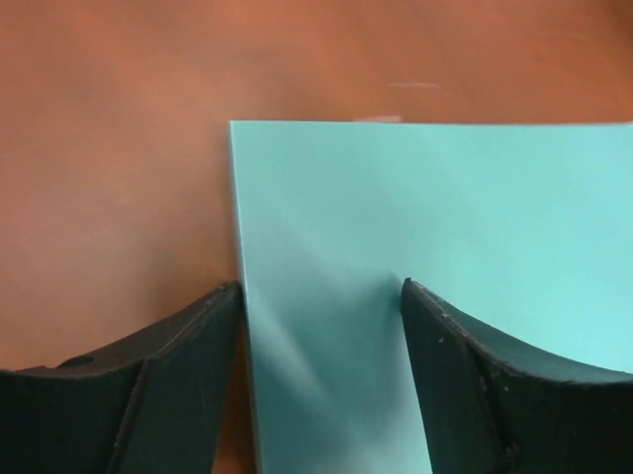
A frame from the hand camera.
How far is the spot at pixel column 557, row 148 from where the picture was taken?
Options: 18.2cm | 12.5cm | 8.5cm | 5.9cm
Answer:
18.2cm
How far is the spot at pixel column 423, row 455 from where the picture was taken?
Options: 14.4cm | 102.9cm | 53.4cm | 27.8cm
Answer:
14.4cm
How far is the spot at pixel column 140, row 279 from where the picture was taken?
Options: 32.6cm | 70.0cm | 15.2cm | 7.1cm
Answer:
15.2cm
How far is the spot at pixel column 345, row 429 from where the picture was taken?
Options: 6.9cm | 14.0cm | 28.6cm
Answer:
14.0cm
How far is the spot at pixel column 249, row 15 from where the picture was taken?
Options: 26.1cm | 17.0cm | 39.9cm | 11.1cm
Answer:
17.0cm
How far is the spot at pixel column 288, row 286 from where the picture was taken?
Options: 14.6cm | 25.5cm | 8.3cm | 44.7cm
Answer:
14.6cm
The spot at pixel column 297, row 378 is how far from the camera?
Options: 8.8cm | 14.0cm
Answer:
14.0cm
